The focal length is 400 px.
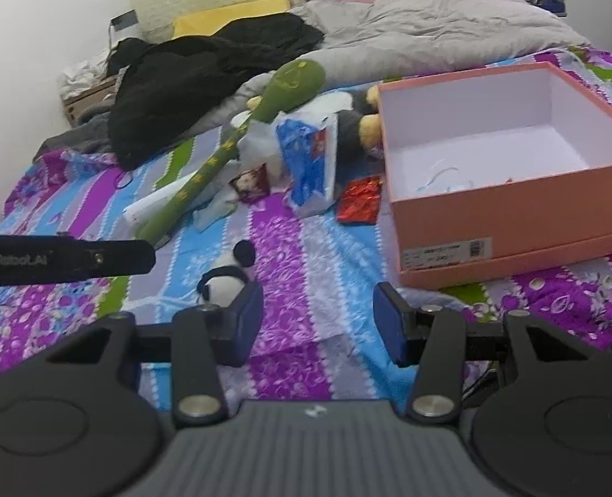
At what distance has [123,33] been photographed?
1935mm

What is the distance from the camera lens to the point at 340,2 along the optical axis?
3.951 ft

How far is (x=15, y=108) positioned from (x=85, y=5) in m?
0.805

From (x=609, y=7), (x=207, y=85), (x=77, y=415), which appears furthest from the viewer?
(x=609, y=7)

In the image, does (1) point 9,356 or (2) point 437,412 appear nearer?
(2) point 437,412

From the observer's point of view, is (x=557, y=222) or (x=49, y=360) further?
(x=557, y=222)

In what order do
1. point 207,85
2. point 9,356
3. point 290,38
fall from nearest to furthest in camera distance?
1. point 9,356
2. point 207,85
3. point 290,38

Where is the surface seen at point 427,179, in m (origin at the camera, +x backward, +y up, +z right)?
(-0.567, 0.100, 0.181)

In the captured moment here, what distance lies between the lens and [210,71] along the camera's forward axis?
2.704 feet

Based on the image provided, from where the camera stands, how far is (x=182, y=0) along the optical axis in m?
1.792

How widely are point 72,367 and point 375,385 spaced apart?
0.351m

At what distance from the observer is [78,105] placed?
1793 mm

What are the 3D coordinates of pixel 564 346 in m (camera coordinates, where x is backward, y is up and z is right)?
(-0.070, -0.023, 0.054)

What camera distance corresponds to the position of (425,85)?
58.5 centimetres

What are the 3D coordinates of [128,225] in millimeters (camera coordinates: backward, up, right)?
(-632, 33, -301)

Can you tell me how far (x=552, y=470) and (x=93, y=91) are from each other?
222.6 centimetres

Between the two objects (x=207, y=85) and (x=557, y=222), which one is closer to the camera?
(x=557, y=222)

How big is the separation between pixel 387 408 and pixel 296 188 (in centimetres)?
51.1

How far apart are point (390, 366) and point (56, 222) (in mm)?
768

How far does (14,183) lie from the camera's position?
151.8 centimetres

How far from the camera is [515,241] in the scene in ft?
1.181

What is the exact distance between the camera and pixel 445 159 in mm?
598
